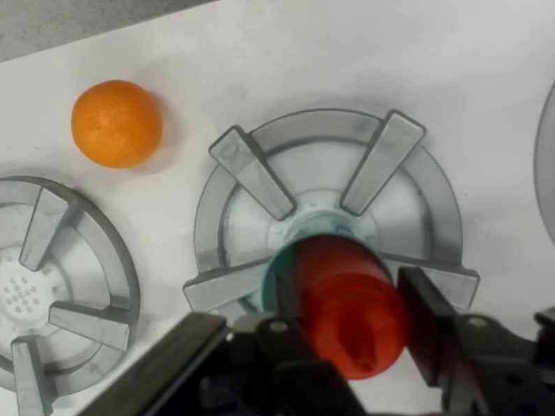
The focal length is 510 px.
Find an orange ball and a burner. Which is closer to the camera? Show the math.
Orange ball: at (115, 115), depth ≈ 23.1 cm
Burner: at (28, 273), depth ≈ 28.4 cm
Depths: 23.1 < 28.4
Closer: orange ball
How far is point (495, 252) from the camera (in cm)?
24.6
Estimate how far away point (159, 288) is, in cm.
28.4
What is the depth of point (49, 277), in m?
0.283
